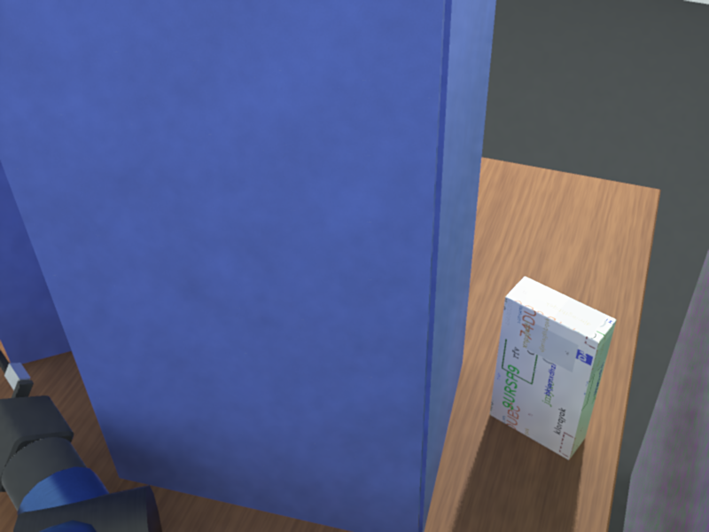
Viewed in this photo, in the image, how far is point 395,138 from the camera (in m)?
0.496

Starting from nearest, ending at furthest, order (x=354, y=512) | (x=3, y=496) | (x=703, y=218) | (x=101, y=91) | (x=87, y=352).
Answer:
(x=101, y=91) < (x=87, y=352) < (x=354, y=512) < (x=3, y=496) < (x=703, y=218)

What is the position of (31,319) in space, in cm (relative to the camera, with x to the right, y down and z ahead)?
(-35.9, 6.0, 93.9)

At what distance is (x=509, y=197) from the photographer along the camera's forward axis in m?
1.186

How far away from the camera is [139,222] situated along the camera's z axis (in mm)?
601

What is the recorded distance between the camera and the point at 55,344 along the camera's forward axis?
97.4 centimetres

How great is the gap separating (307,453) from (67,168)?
0.321 meters

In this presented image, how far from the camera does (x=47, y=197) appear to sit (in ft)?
1.997

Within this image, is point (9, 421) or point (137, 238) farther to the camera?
point (9, 421)

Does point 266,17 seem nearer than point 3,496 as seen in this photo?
Yes

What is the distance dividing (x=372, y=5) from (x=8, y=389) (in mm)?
702

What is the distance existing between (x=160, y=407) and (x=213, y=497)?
0.451 feet

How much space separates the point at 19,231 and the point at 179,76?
434mm

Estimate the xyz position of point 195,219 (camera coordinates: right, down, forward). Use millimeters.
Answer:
(-110, -32, 584)

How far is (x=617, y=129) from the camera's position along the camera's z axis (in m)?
2.511

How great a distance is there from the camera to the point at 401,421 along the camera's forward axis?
2.216 ft

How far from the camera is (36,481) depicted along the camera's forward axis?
73.6cm
